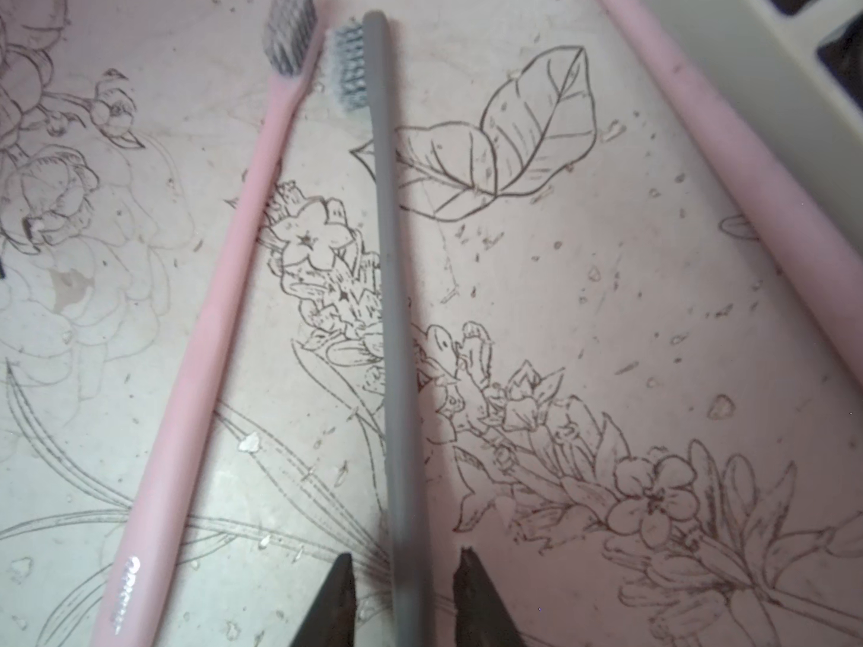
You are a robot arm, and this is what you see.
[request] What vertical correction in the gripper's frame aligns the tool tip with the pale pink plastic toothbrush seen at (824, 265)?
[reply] Up by 2.4 in
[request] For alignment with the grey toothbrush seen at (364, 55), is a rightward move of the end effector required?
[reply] No
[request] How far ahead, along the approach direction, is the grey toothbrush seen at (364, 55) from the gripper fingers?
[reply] 2.8 in
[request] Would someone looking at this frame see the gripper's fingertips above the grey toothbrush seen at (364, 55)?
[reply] No
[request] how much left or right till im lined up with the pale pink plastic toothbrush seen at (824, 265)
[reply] Right by 4.0 in
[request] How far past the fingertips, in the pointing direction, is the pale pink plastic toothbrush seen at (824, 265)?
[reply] 1.3 in
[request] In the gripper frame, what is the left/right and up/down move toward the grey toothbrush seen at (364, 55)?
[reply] Left by 0.5 in, up by 4.2 in
